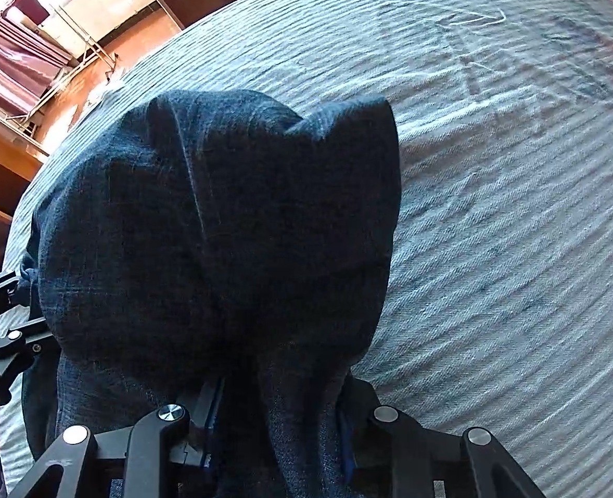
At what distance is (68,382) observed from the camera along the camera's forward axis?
92 mm

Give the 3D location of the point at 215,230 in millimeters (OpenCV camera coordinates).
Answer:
(-25, -5, 88)

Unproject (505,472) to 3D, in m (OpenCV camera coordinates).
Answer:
(0.049, 0.051, 0.051)

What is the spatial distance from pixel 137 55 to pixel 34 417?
2460 millimetres

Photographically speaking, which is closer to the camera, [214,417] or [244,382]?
[214,417]

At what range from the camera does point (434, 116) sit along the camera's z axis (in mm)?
145

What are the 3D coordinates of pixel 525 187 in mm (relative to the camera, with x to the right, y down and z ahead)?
(99, -29, 119)

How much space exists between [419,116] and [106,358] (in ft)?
0.566

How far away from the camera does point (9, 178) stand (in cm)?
119.7

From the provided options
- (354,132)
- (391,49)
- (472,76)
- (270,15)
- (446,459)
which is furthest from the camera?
(270,15)

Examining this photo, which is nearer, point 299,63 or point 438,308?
point 438,308

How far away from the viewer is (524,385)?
9.2 centimetres

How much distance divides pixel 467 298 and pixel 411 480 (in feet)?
0.249

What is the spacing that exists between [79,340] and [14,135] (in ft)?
6.832

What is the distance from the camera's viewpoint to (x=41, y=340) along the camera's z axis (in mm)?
115

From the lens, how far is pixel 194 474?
2.38 inches

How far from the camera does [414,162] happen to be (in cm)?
13.9

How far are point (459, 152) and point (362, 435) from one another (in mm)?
125

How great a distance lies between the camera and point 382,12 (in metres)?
0.191

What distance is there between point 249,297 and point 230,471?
0.191 feet

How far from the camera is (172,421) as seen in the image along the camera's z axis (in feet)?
0.230

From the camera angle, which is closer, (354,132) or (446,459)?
(446,459)

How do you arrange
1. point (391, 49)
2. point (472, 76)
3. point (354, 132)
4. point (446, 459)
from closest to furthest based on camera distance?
1. point (446, 459)
2. point (354, 132)
3. point (472, 76)
4. point (391, 49)
